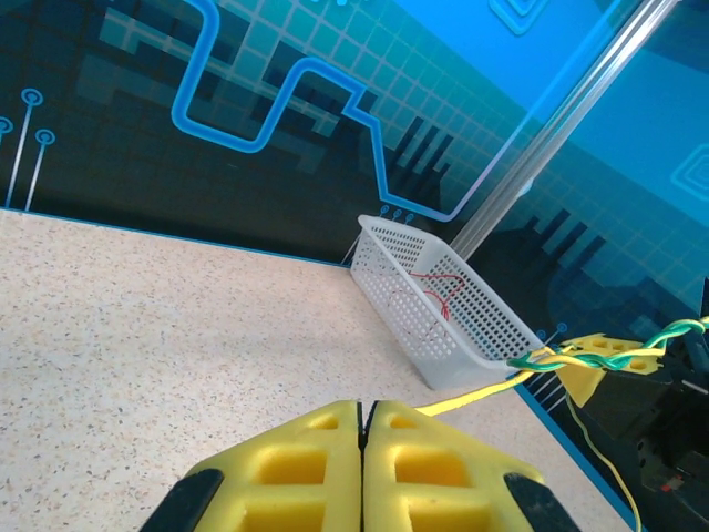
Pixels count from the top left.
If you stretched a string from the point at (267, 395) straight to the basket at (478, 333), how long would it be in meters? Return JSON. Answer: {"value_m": 0.480}
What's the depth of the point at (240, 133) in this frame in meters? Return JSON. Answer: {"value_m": 0.569}
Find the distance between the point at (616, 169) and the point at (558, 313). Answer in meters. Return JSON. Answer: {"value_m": 0.284}
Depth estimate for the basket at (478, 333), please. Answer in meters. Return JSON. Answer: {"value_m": 0.814}
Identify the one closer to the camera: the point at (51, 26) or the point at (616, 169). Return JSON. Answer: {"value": "point at (51, 26)"}
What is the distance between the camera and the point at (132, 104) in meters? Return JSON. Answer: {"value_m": 0.482}
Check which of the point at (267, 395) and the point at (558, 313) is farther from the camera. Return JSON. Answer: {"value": "point at (558, 313)"}
